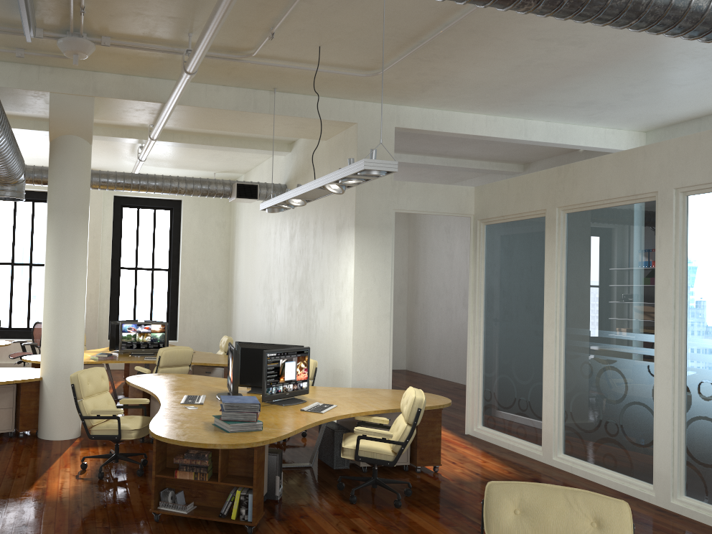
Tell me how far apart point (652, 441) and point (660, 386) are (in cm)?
58

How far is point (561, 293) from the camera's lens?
7832 millimetres

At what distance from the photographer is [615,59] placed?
24.2 ft

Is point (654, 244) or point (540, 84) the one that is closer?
point (654, 244)

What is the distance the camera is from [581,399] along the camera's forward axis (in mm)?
7552

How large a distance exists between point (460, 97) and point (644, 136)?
3.56 m

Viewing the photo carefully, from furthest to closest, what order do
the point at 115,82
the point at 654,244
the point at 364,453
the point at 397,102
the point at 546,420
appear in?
the point at 397,102 > the point at 546,420 > the point at 115,82 > the point at 654,244 > the point at 364,453

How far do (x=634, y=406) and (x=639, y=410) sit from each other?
0.20 feet

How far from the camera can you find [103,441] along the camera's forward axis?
723 centimetres

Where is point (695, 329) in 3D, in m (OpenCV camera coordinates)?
(2.98, 0.56, 6.40)

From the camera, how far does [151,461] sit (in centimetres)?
656

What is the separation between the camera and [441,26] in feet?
20.7

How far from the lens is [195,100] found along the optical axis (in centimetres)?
768

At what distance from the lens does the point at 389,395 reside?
293 inches

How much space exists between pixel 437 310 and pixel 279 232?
542 centimetres

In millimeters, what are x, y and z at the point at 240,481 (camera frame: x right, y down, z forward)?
(-893, 1686, 4908)

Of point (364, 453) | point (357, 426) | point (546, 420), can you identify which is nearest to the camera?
point (364, 453)

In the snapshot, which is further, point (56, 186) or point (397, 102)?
point (397, 102)

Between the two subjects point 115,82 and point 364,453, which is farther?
point 115,82

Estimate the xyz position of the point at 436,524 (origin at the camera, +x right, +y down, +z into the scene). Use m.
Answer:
(0.64, 2.13, 5.48)

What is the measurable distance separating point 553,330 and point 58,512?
565 centimetres

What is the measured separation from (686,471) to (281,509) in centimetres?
369

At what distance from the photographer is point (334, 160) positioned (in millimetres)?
9237
